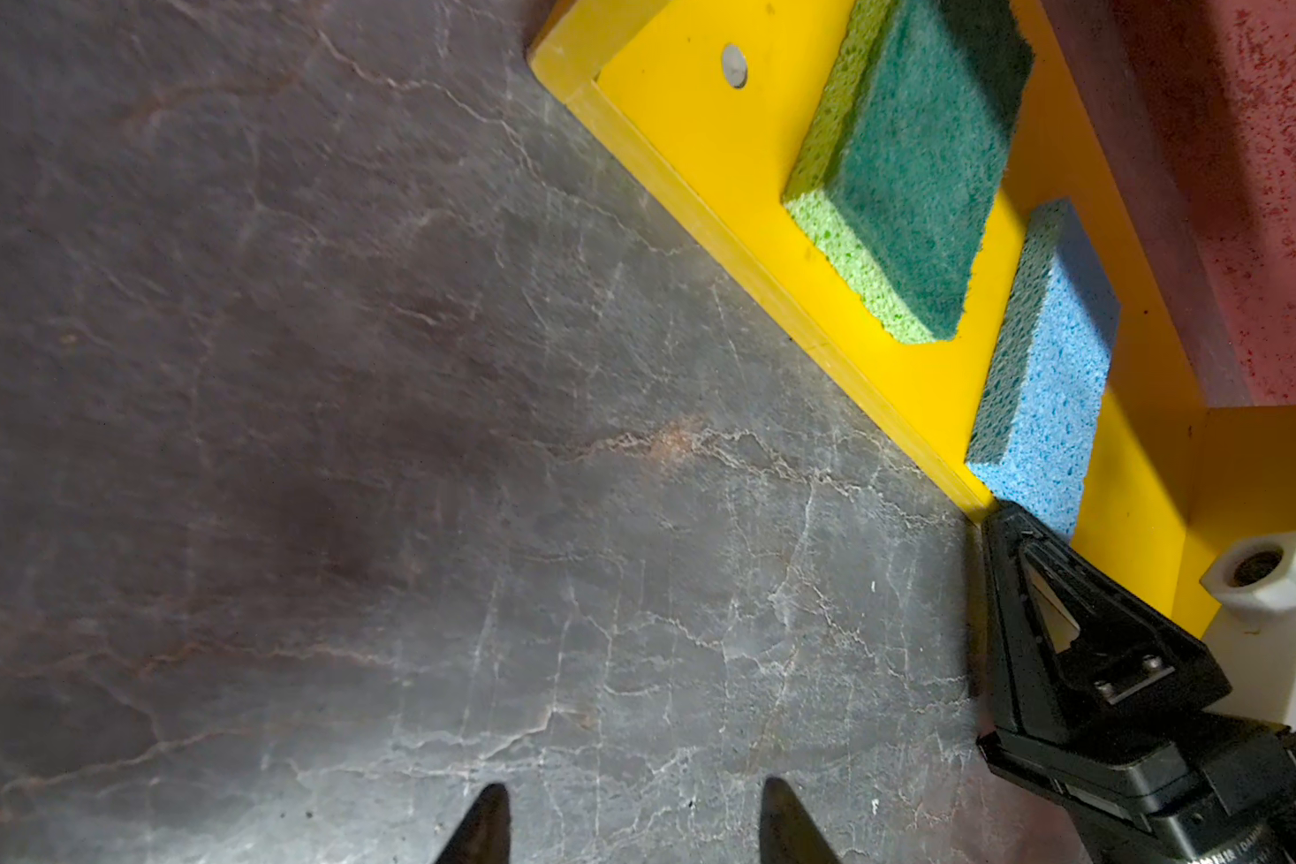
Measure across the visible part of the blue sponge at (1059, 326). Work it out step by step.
Physical span: about 11.8 cm
Opposite edges: (1018, 502), (1083, 227)
Span in the image = sqrt((1083 - 1018)^2 + (502 - 227)^2) = 283 px
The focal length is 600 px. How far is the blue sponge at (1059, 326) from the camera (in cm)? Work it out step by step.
Depth = focal length * physical span / span in the image = 600 * 11.8 / 283 = 25.0 cm
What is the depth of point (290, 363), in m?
0.113
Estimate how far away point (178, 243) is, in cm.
10.3
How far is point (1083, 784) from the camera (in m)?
0.206
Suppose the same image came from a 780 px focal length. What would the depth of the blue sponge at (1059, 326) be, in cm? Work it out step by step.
Depth = focal length * physical span / span in the image = 780 * 11.8 / 283 = 32.5 cm
